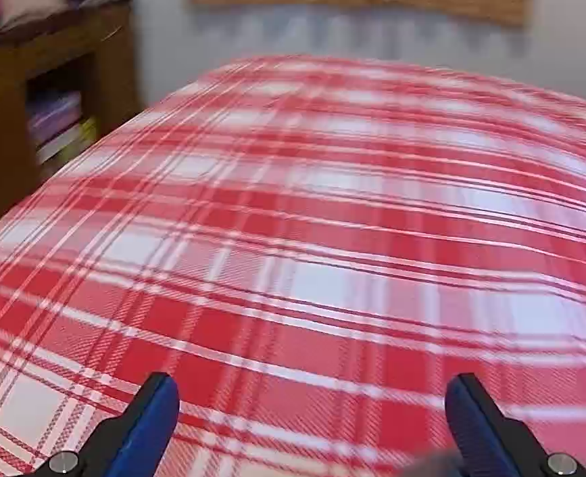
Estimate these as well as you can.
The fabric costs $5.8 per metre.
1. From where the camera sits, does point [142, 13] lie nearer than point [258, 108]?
Nope
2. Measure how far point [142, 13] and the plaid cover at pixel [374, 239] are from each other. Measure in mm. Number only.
1921
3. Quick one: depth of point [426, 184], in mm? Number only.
409
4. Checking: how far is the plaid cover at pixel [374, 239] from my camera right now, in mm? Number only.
336
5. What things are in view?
A large surface covered in red and white plaid fabric, a dark wooden piece of furniture with items on its shelf, a pale wall, and two gripper fingers.
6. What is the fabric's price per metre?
$5.8 per metre
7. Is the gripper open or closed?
The gripper is open, with its two fingers held well apart.
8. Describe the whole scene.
A red and white plaid cloth is spread over a wide surface that looks like a bed. Behind it is a pale wall, and a dark wooden piece of furniture with some items on a shelf stands at the left. Two dark gripper fingers show at the bottom of the view.
